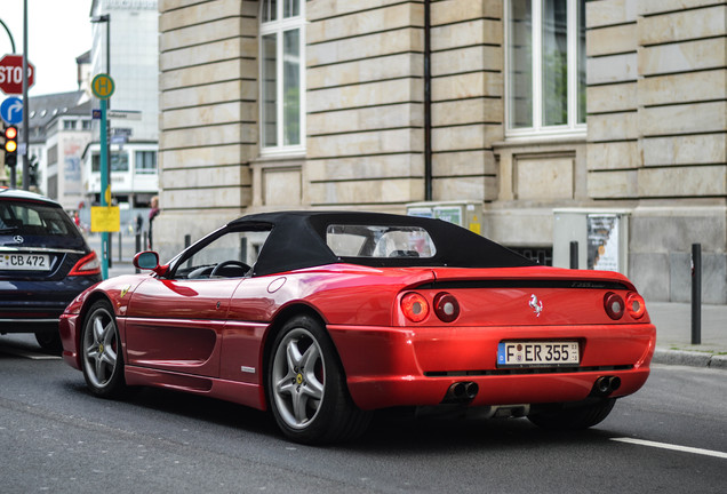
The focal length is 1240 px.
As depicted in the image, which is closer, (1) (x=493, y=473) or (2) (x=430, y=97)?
(1) (x=493, y=473)

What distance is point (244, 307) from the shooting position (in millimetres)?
6617

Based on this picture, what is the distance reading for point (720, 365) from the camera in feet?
34.2

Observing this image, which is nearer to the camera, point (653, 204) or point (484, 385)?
point (484, 385)

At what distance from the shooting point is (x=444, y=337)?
575 cm

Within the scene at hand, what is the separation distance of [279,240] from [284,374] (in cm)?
79

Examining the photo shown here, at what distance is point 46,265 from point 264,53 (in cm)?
1390

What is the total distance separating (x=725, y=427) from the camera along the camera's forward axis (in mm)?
7125

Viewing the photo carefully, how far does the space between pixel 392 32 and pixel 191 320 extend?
14.0 m

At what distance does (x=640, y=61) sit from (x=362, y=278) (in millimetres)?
11787

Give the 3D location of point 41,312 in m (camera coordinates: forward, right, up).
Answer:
(10.61, -2.75, -0.56)

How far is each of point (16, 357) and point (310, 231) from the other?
5.12 m

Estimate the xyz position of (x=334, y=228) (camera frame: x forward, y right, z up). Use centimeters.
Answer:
(685, -16, 10)

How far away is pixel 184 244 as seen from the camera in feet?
81.9

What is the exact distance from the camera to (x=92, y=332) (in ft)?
27.2

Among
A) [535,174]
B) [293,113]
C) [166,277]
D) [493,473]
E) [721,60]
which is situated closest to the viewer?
[493,473]

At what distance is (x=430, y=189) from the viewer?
20359mm

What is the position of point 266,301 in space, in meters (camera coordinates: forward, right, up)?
(6.45, -0.50, -0.28)

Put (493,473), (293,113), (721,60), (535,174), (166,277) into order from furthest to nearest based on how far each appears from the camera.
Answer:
(293,113), (535,174), (721,60), (166,277), (493,473)

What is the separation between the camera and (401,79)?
2028 cm

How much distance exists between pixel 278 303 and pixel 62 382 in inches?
125

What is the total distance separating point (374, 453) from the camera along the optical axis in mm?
6004

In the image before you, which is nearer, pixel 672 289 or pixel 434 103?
pixel 672 289
